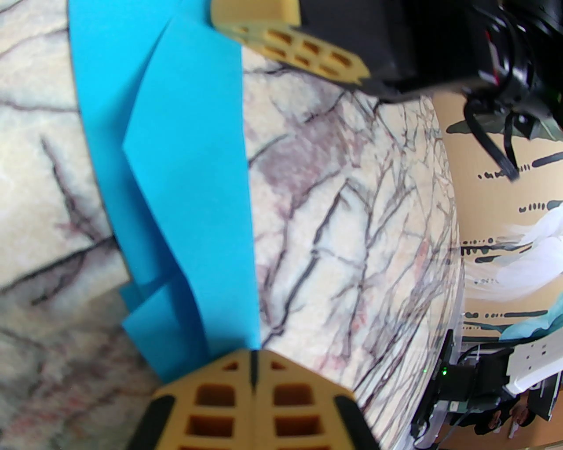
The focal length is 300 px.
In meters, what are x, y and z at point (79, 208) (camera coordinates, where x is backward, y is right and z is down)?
(-0.066, -0.045, -0.002)

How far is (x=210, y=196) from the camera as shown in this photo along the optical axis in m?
0.087

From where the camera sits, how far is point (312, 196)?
0.131 m

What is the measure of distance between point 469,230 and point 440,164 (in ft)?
0.822

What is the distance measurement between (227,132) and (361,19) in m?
0.061

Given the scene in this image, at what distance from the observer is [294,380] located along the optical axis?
0.069 m

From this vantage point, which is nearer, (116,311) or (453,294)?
(116,311)

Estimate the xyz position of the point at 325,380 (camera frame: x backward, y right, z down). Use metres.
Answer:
(-0.067, 0.019, 0.044)

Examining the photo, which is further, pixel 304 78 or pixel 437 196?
pixel 437 196

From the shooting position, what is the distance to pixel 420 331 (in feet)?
0.824

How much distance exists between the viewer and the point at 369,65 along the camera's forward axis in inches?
3.22

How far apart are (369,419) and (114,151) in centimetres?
23.6

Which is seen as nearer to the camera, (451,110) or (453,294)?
(453,294)

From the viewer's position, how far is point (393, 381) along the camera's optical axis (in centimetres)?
19.7

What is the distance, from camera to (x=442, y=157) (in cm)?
39.6

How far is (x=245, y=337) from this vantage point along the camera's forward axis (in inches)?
3.63

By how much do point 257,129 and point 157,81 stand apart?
45 mm

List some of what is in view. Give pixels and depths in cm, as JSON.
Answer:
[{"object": "paper", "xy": [175, 154], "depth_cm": 8.1}]
